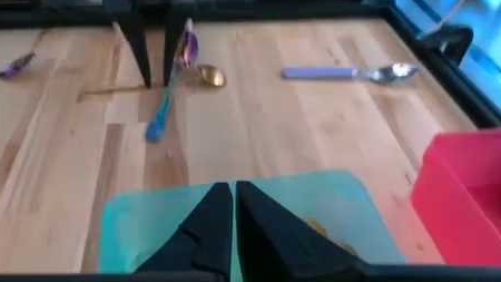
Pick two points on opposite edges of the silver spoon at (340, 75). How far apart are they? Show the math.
Actual span ≈ 16.5 cm
Edge pixels: (285, 78), (415, 72)
Apparent span = √((415 - 285)² + (78 - 72)²) = 130 px
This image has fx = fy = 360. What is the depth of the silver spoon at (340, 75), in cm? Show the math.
Depth = focal length × actual span / apparent span = 360 × 16.5 / 130 = 45.7 cm
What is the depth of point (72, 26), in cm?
56.3
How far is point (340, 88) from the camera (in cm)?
45.0
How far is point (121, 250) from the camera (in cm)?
27.1
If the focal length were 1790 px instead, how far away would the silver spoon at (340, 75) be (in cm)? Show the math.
Depth = focal length × actual span / apparent span = 1790 × 16.5 / 130 = 227.2 cm
